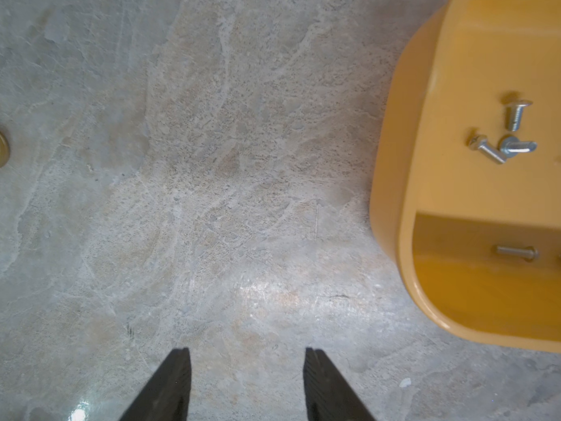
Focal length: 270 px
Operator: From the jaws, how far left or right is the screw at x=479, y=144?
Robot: Right by 0.135m
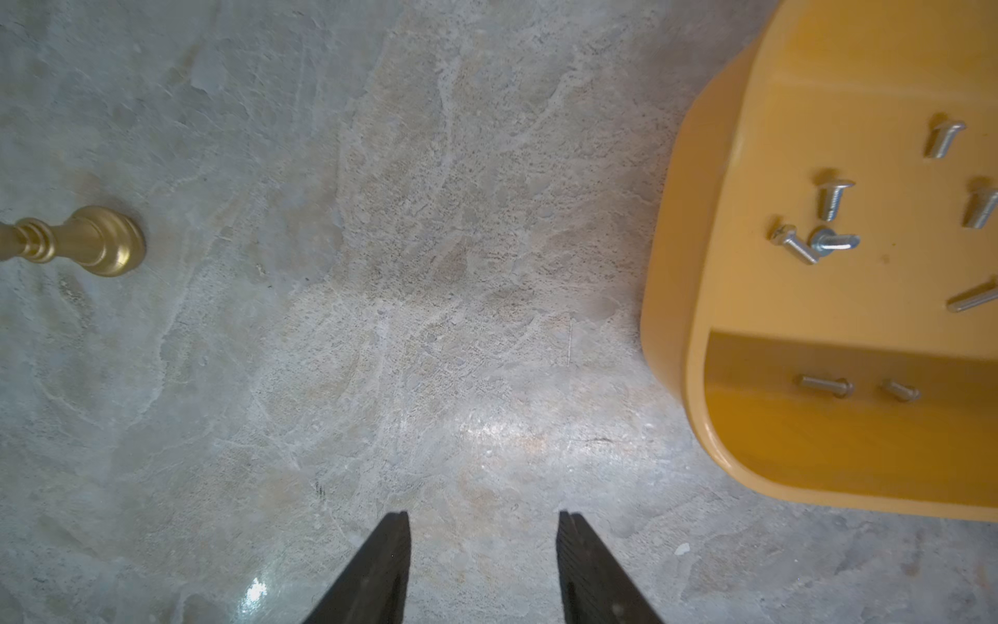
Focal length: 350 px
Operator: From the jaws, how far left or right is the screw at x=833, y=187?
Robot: Right by 0.151m
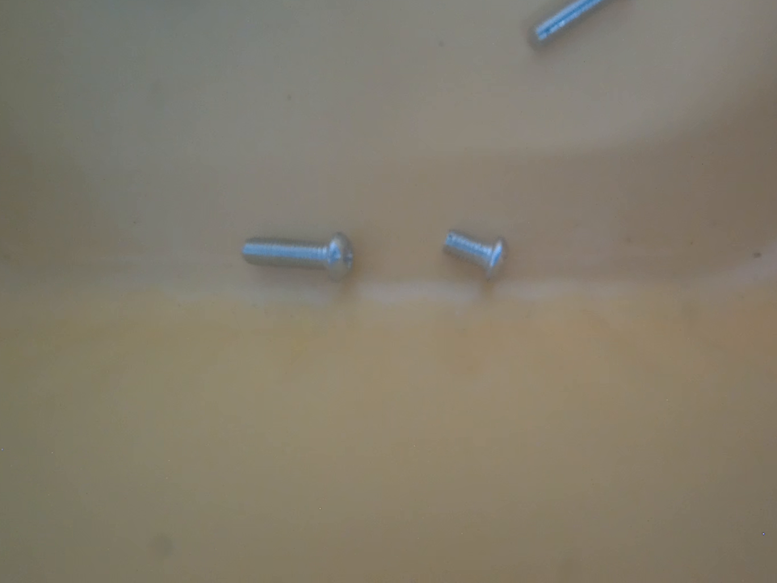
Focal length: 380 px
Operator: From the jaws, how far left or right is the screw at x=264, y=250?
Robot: Left by 0.035m
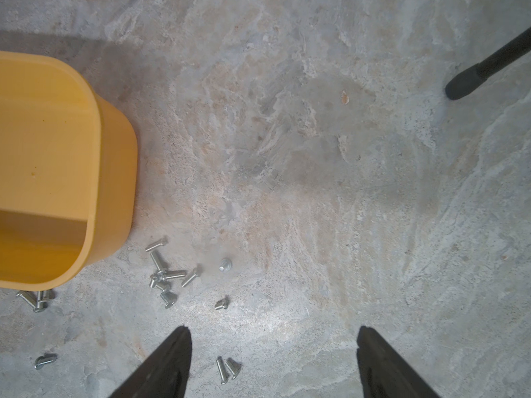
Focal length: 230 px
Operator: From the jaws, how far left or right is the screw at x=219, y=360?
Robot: Left by 0.058m
